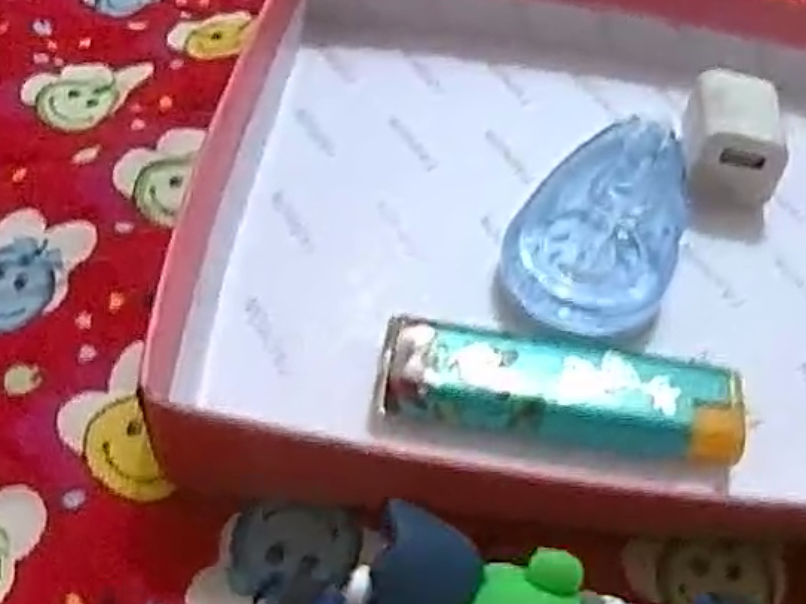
If a tracker's offset is estimated x minus true x (rightward positive), and it put the estimate on the teal lighter when the truth was the white charger cube at (735, 131), is the offset positive or negative?
=> negative
Pushing the white charger cube at (735, 131) over toward the teal lighter: left or right, camera view?
=> left
If fog creeps into the image from the top edge, which of the teal lighter or the white charger cube at (735, 131) is swallowed first?
=> the white charger cube
Discarding the one that sits lower in the picture, which of the white charger cube at (735, 131) or the teal lighter is kept?
=> the white charger cube
